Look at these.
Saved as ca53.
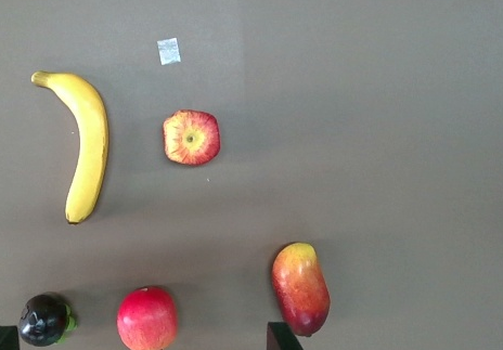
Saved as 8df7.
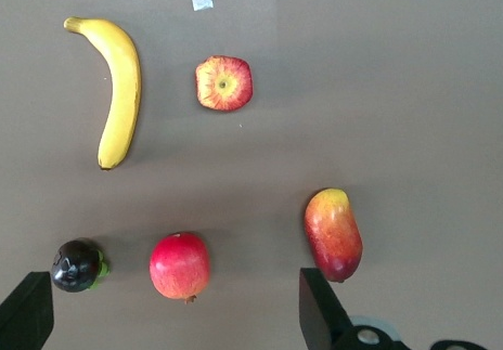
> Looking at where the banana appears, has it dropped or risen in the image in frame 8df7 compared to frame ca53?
Risen.
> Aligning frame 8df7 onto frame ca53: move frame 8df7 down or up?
Down.
